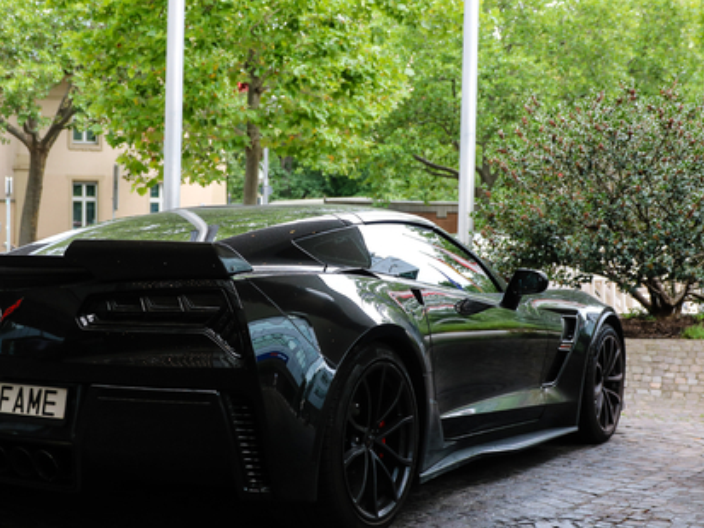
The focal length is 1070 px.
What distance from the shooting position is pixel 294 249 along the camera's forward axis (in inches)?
164

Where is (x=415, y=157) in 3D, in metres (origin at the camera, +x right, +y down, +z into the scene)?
(2.19, -3.72, 37.55)

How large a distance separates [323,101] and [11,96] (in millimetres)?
12290

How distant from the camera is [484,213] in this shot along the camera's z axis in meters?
12.6

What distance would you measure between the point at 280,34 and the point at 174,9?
589cm

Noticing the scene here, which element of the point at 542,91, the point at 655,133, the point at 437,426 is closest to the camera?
the point at 437,426

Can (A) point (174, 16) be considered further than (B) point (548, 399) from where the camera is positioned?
Yes

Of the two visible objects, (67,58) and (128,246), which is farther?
(67,58)

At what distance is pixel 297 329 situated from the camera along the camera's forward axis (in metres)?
3.76

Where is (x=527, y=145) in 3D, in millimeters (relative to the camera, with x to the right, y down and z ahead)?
(2004, -1356, 12383)

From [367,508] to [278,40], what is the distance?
617 inches

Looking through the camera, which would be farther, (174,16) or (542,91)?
(542,91)

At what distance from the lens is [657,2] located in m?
38.3

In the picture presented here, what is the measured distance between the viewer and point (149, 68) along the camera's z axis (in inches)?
765

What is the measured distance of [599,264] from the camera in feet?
37.4

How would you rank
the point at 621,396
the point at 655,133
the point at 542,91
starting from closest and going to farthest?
the point at 621,396, the point at 655,133, the point at 542,91

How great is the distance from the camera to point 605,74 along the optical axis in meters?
37.5

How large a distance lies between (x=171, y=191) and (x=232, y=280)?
9832 mm

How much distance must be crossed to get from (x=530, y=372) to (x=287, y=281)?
86.7 inches

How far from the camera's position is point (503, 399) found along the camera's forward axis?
5314mm

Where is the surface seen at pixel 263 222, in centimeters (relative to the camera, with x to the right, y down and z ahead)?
(-36, -17, 434)

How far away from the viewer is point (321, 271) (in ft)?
13.6

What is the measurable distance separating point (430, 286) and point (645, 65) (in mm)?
35890
